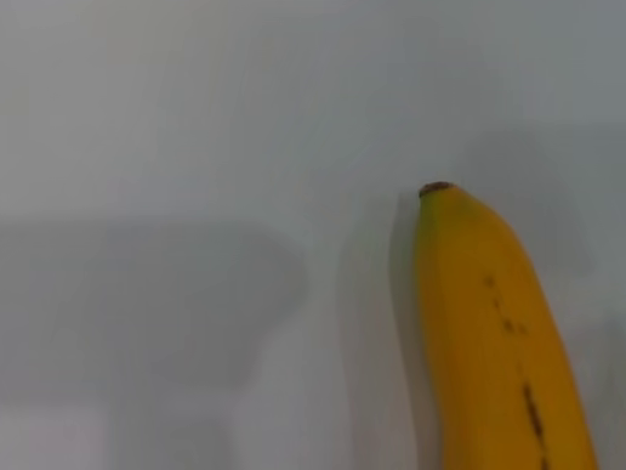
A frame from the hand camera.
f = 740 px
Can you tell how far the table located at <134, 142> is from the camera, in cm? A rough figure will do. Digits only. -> 22
